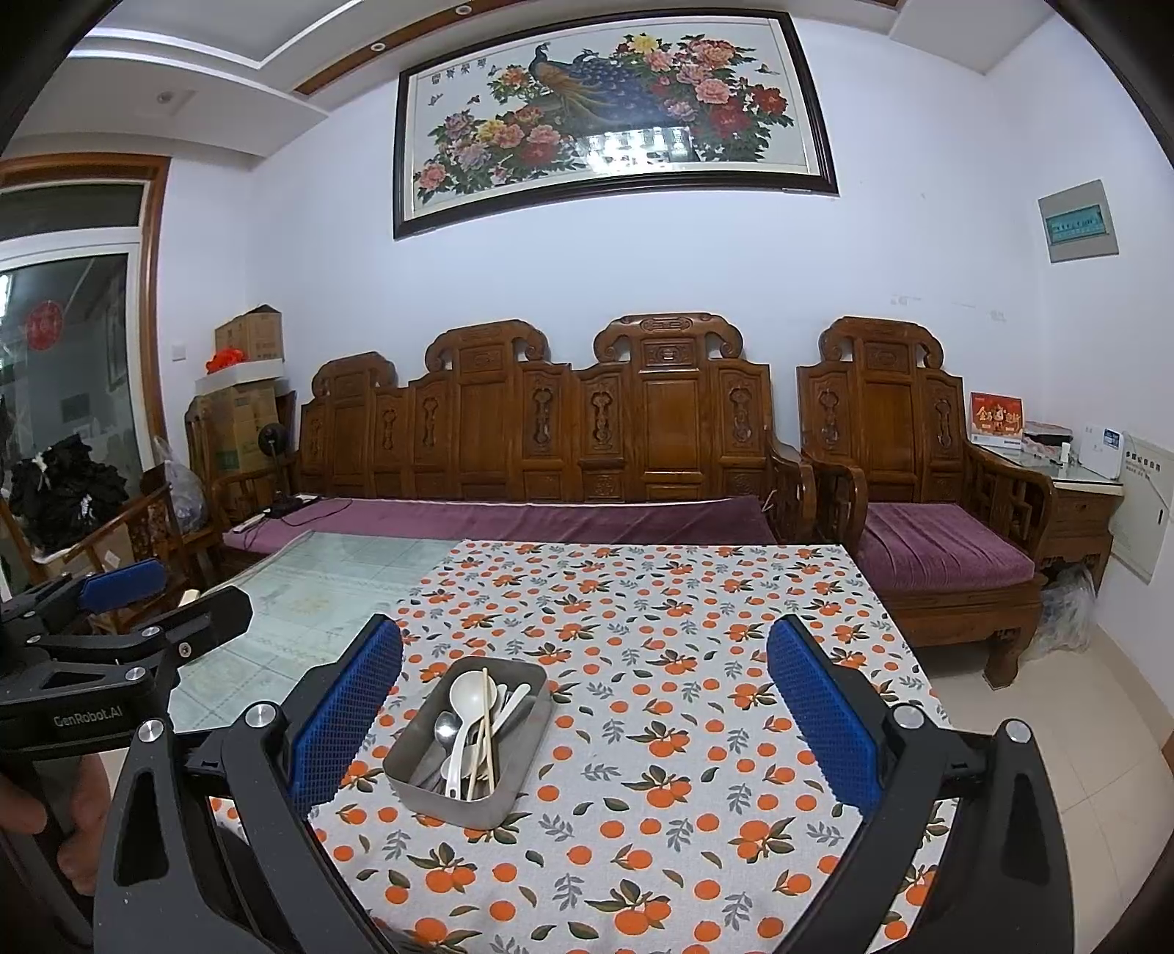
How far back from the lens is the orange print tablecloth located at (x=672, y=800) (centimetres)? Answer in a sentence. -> The depth is 35.6 cm.
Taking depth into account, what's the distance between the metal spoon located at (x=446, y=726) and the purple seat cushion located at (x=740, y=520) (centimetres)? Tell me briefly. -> ~106.9 cm
